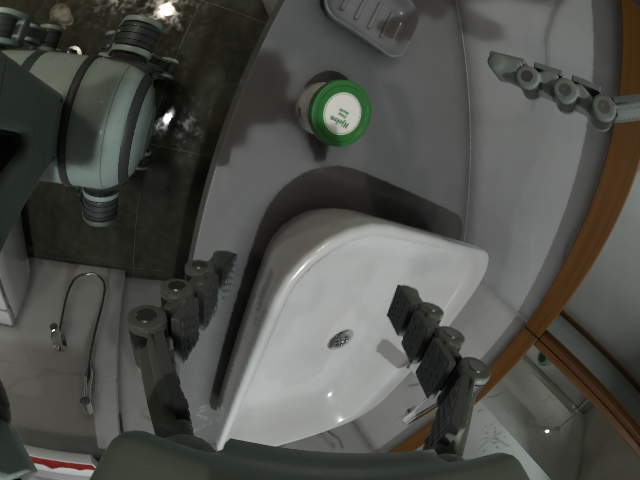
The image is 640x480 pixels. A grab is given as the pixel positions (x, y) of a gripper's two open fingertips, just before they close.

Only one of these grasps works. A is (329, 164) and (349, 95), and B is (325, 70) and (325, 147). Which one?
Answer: B

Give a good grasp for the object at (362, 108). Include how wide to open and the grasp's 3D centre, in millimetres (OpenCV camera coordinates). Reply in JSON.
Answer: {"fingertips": [[317, 148], [337, 71]], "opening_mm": 90, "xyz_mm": [8, -140, 264]}

